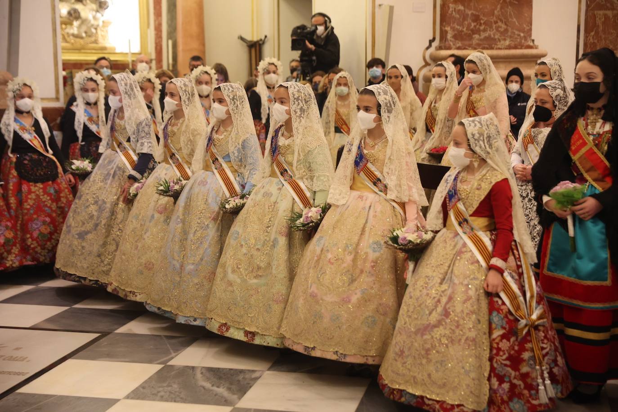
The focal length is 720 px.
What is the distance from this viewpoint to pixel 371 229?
3.84 m

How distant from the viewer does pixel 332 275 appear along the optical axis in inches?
150

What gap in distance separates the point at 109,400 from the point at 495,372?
201cm

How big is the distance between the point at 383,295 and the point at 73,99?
4.77 meters

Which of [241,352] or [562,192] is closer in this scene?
[562,192]

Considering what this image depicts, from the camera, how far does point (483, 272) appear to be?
3295mm

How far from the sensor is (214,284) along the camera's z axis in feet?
14.5

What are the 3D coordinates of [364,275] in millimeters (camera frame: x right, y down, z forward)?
(294, 362, 3756)

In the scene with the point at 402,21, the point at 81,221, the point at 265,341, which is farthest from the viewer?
the point at 402,21

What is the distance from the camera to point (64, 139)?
6.91 meters

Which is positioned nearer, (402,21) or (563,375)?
(563,375)

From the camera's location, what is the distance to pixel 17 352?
4.60 m

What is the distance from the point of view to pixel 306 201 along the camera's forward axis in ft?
14.1

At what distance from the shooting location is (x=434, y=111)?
607 cm

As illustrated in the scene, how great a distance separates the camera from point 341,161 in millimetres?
4094

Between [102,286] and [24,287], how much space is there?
100 centimetres

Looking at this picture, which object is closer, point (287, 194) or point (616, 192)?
point (616, 192)

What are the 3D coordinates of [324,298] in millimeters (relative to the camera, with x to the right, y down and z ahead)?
(84, 488, 3779)

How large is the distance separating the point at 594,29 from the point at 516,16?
3.57 feet

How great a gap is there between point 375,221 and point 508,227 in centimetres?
78

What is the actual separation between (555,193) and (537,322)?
66cm

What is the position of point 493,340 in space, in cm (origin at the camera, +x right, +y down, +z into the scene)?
(83, 60, 322)

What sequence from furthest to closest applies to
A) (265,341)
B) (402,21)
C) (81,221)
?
(402,21) → (81,221) → (265,341)
